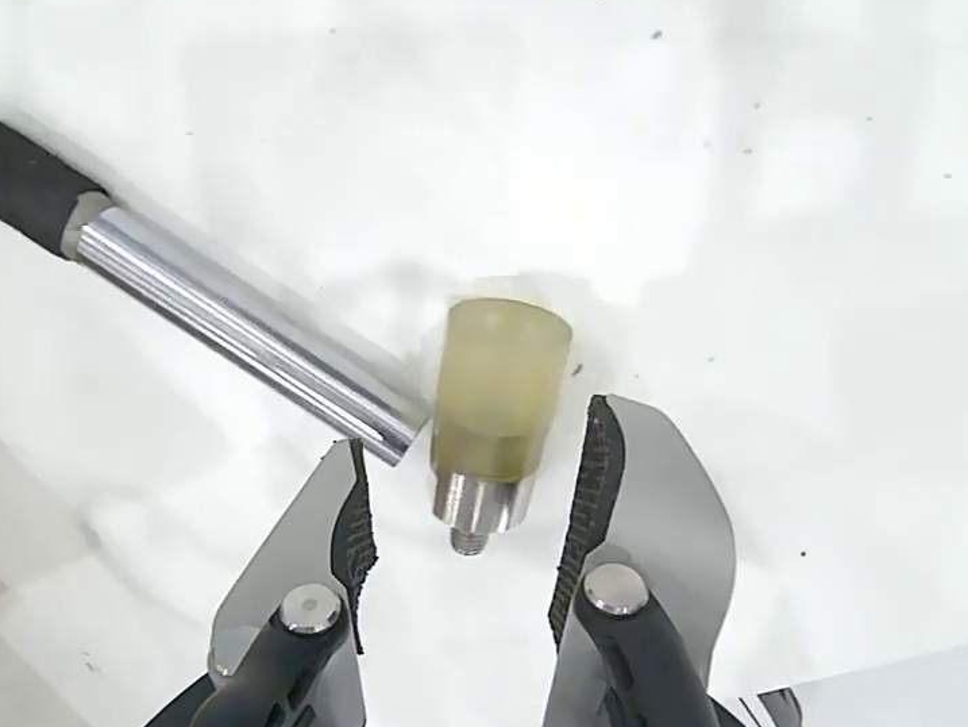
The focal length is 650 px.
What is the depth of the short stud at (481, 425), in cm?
13.2
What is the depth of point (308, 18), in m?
0.119
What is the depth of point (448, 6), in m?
0.113
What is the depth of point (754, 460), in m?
0.143
